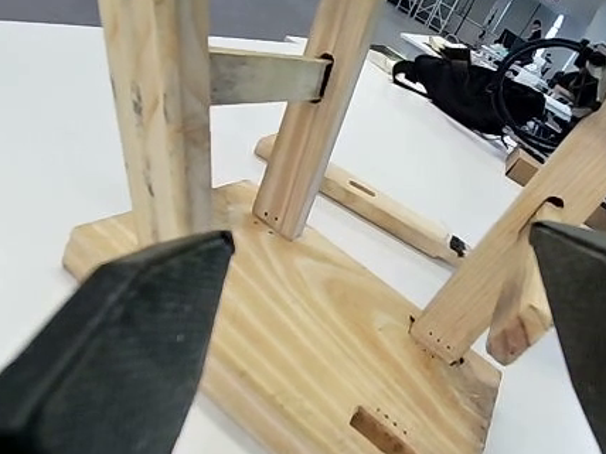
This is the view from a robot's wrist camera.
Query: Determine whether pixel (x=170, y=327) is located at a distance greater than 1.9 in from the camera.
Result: yep
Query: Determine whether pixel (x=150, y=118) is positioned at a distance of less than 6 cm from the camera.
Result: nope
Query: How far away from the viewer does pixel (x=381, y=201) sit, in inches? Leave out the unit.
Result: 15.4
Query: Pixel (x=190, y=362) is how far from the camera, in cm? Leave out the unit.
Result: 8.6
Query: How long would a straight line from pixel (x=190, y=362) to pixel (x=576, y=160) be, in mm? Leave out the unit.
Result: 215
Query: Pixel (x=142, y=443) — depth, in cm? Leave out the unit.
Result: 7.0
